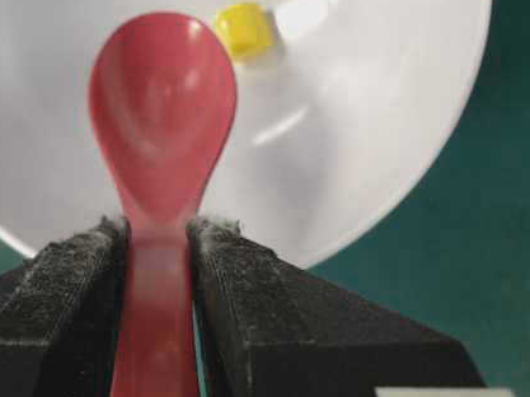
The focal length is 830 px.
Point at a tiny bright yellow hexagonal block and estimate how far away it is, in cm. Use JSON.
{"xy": [242, 23], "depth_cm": 23.3}
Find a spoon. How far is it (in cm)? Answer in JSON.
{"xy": [159, 98], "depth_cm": 16.9}
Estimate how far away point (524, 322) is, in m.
0.247
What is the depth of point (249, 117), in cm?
24.6
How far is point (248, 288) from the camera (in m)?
0.105
